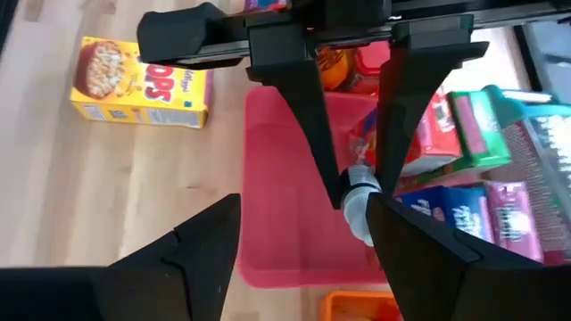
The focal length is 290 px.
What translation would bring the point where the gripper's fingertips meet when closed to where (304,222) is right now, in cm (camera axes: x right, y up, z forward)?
(1.2, -5.3, 21.4)

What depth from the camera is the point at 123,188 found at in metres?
0.291

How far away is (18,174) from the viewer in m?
0.273

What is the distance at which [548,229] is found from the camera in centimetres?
29.8

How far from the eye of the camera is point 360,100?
0.309m

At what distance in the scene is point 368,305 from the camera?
293mm

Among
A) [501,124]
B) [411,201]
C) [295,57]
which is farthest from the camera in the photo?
[501,124]

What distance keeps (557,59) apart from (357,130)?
41.1 cm

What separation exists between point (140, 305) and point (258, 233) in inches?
10.66

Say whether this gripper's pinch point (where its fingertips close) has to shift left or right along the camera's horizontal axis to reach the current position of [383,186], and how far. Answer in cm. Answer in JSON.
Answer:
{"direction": "right", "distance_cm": 3.5}

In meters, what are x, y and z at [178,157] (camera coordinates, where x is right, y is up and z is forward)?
(-0.113, 0.001, 0.312)

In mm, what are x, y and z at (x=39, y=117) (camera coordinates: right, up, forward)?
(-249, 42, 292)

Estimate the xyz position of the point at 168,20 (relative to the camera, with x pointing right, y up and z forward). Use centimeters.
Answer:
(-4.6, 5.5, 11.5)

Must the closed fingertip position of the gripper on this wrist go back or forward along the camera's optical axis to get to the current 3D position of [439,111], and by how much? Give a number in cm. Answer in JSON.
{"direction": "forward", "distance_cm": 13.9}

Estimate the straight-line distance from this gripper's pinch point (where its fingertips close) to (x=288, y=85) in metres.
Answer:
0.050

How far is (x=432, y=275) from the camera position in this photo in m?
0.070

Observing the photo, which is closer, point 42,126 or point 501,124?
point 42,126

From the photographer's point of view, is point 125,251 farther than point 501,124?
No

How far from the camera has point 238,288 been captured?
0.288 m

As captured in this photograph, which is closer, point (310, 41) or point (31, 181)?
point (310, 41)

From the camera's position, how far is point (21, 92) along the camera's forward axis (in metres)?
0.295

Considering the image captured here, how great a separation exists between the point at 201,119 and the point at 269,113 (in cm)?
7.9

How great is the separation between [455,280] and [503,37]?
59.5 centimetres

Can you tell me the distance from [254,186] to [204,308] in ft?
0.827

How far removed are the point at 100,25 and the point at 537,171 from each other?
0.526 m

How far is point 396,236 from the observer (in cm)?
8.6

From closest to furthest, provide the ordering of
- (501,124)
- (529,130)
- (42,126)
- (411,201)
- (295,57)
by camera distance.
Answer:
(295,57) → (411,201) → (42,126) → (529,130) → (501,124)
